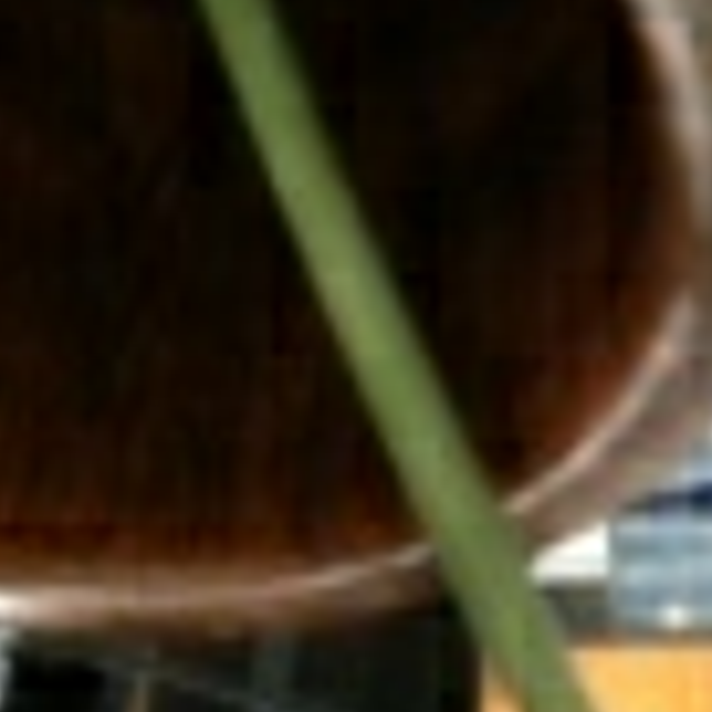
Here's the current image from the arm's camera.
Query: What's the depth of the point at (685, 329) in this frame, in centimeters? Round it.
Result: 9
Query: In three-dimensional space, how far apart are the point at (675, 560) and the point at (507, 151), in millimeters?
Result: 504
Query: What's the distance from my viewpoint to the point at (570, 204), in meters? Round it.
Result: 0.10
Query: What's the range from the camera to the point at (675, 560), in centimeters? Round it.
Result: 60
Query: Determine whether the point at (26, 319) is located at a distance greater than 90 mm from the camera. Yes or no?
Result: yes
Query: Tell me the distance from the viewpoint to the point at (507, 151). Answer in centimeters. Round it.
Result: 12
